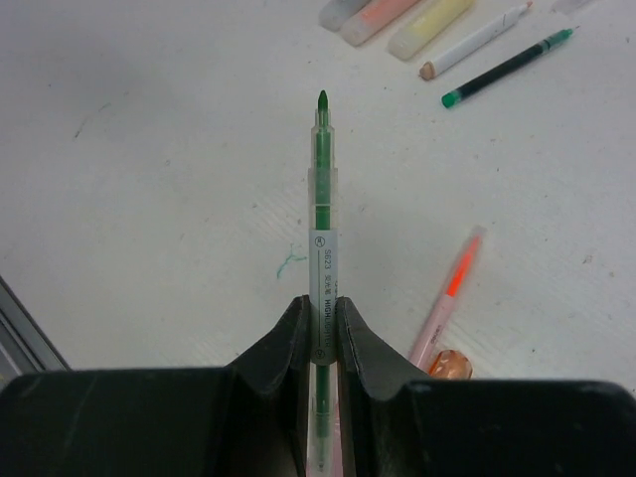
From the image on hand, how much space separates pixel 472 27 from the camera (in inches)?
12.49

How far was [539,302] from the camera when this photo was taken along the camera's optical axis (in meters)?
0.233

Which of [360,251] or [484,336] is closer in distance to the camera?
[484,336]

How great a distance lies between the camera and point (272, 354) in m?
0.089

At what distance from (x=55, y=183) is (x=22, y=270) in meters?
0.075

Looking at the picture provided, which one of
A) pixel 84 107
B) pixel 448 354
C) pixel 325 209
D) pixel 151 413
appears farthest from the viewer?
pixel 84 107

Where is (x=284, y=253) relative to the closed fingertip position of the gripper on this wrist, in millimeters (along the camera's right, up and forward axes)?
(-27, 12, 117)

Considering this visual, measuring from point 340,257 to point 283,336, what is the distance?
161 mm

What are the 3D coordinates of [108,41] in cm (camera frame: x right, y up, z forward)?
(-20.8, 19.5, 37.1)

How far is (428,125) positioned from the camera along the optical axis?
11.35 inches

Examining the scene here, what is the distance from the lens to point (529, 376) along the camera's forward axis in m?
0.219

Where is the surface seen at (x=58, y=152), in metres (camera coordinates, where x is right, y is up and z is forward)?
(-0.227, 0.078, 0.328)

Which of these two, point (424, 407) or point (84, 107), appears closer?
point (424, 407)

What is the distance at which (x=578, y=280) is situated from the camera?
0.234 metres

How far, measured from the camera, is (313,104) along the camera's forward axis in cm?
30.9

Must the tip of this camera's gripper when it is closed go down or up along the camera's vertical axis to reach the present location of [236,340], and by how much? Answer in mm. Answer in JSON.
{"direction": "down", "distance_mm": 43}

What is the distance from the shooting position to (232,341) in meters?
0.249

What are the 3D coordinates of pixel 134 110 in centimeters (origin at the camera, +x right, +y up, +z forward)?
(-16.4, 11.5, 33.3)

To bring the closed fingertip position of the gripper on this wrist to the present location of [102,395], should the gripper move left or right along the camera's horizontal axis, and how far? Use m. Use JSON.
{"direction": "left", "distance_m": 0.018}

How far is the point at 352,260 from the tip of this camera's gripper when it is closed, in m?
0.111

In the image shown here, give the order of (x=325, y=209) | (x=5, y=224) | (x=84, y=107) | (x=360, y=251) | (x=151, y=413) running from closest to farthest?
1. (x=151, y=413)
2. (x=325, y=209)
3. (x=360, y=251)
4. (x=5, y=224)
5. (x=84, y=107)

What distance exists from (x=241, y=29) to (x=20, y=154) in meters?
0.222

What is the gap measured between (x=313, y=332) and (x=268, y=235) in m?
0.152

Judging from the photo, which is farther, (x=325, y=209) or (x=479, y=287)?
(x=479, y=287)

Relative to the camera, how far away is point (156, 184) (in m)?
0.302

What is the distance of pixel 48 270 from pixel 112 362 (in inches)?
3.68

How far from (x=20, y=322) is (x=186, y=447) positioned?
1.050ft
